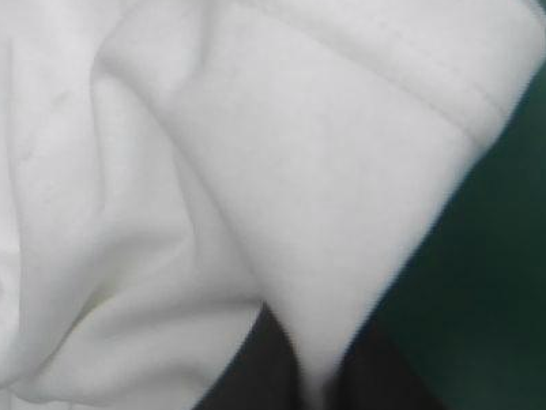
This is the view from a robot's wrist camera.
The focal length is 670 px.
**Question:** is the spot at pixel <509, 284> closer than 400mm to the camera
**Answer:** yes

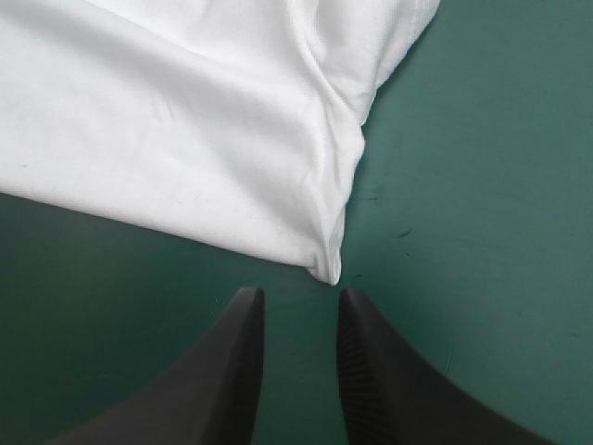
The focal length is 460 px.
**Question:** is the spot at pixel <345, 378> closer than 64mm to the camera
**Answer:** no

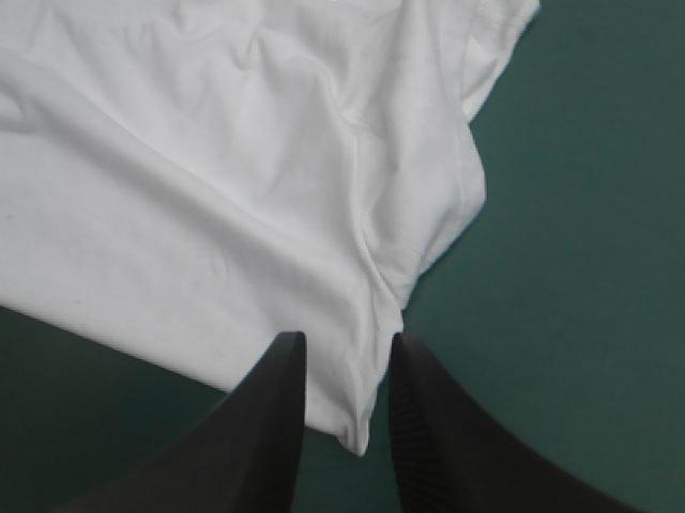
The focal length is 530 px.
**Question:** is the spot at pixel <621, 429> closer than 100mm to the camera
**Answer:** no

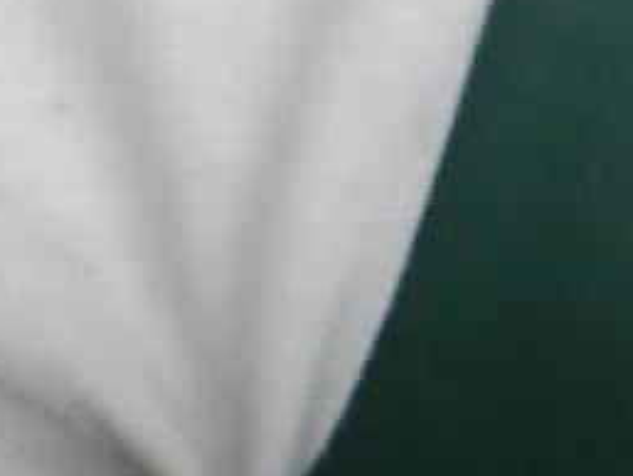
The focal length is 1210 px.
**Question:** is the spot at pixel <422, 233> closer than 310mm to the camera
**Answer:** yes

